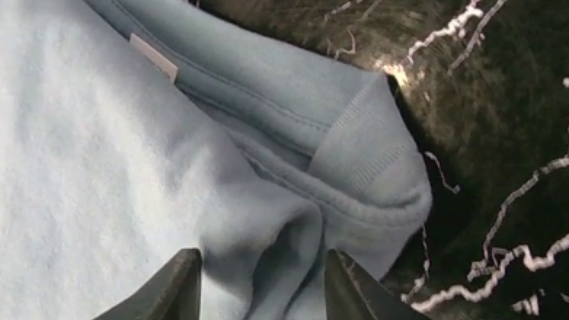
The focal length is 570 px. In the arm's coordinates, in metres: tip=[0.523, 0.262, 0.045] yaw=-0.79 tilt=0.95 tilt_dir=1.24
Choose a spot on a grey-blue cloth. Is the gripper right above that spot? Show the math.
Grey-blue cloth: at (18, 168)
Spot straight below the gripper: (264, 261)
Offset right in the image: about -0.103 m
Offset up in the image: about 0.024 m
Image right, in the arm's axes = (cos(yaw), sin(yaw)) = (cos(-0.79), sin(-0.79)) = (0.704, -0.710)
Image up, in the arm's axes = (-sin(yaw), cos(yaw)) = (0.710, 0.704)
Move = offset right * image right + offset up * image up = -0.103 * (0.704, -0.710) + 0.024 * (0.710, 0.704) = (-0.055, 0.090) m
Goal = tip + move = (0.523, 0.262) + (-0.055, 0.090) = (0.468, 0.352) m
Distance to move = sqrt((-0.055)^2 + 0.090^2) = 0.105 m
Lined up (within 0.02 m)? 0.105 >= 0.02, so no
